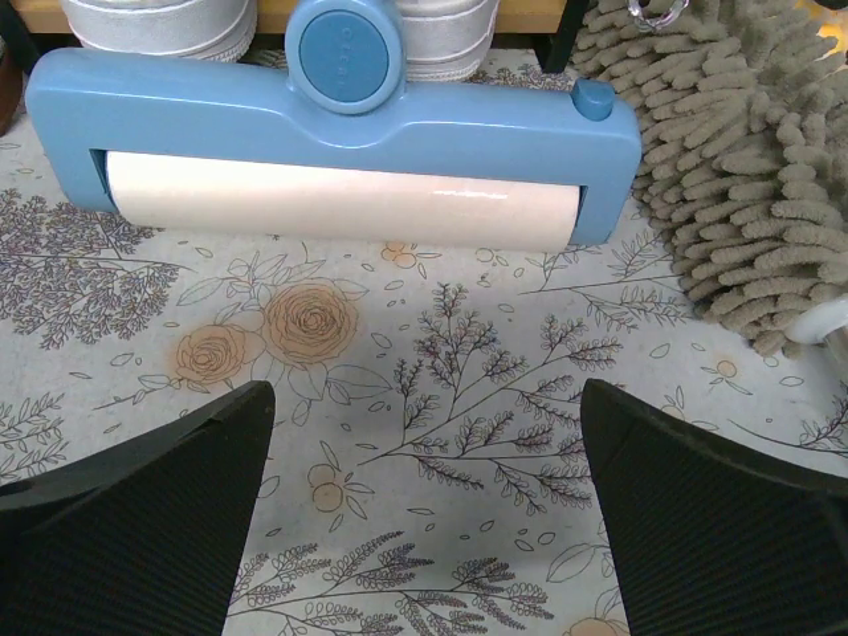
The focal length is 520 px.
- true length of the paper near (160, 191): 18.3 centimeters
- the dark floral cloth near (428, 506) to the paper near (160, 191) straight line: 15.6 centimeters
